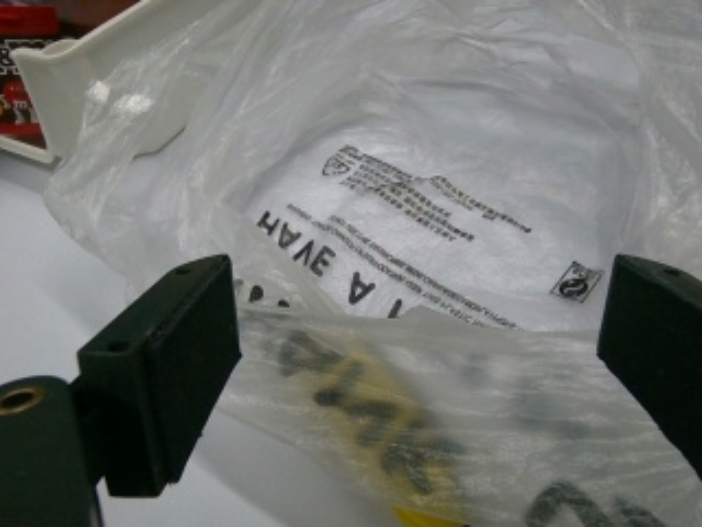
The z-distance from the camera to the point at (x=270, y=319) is 0.173 metres.
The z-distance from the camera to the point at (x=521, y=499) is 0.133 metres.
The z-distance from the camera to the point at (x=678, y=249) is 0.141 metres.
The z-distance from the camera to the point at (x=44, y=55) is 0.243 metres.
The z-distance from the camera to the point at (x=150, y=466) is 0.069 metres.
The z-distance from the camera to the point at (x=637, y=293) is 0.085 metres.
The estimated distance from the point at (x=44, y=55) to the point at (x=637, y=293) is 0.280 metres.
